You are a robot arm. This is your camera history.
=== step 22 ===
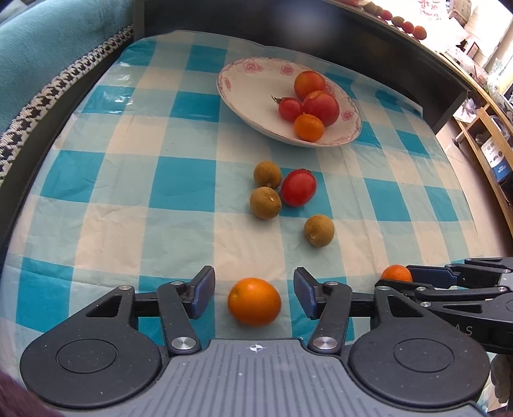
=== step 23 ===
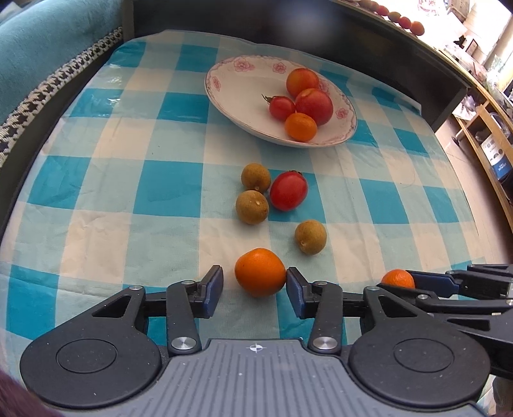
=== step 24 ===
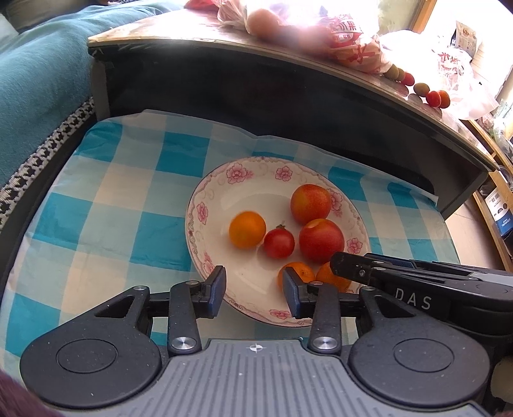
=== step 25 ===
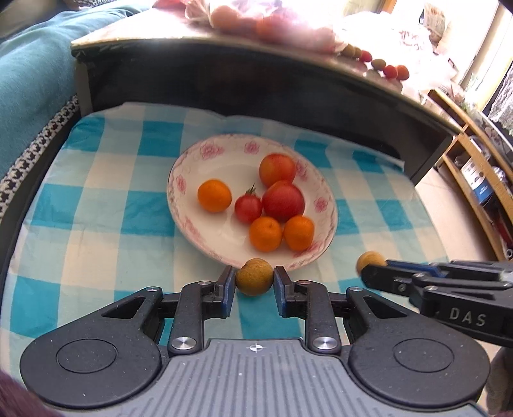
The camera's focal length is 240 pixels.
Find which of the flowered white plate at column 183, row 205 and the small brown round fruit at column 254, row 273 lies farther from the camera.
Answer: flowered white plate
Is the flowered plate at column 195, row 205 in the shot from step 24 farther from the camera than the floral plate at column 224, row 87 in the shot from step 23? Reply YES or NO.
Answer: NO.
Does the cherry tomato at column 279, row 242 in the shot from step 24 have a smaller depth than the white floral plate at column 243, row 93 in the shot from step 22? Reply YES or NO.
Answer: YES.
